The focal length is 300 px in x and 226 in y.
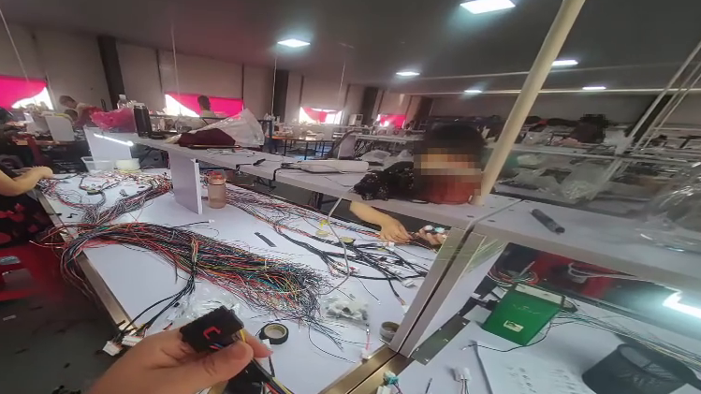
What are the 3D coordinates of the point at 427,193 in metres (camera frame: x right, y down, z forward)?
(0.113, -0.003, 0.518)

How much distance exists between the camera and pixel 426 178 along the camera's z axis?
0.524m

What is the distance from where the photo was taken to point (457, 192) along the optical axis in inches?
20.77

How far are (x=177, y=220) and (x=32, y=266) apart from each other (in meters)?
1.079

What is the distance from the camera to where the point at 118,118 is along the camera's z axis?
4.251ft

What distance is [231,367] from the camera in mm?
143

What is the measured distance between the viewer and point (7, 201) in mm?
1061

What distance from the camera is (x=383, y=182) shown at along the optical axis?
1.646 feet

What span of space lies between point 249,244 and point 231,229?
6.88 inches

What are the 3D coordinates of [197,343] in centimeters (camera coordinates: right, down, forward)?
(-9.1, 11.8, 14.7)

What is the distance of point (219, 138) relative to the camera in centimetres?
105.1

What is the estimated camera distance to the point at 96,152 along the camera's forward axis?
1.710 meters

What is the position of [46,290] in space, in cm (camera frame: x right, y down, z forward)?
(-169.6, 66.7, 122.1)

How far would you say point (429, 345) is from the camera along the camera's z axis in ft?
1.902

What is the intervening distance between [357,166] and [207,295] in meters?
0.512
